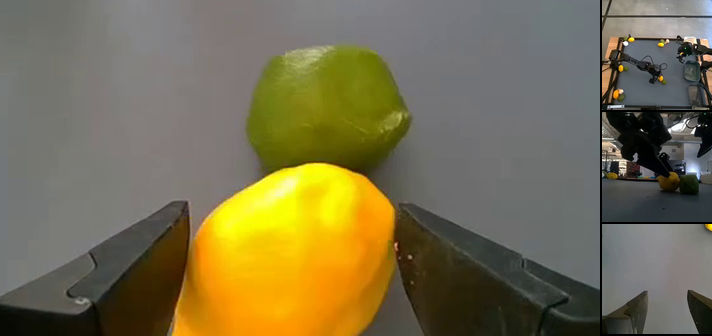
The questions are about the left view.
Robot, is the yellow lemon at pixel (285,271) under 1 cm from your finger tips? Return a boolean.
False
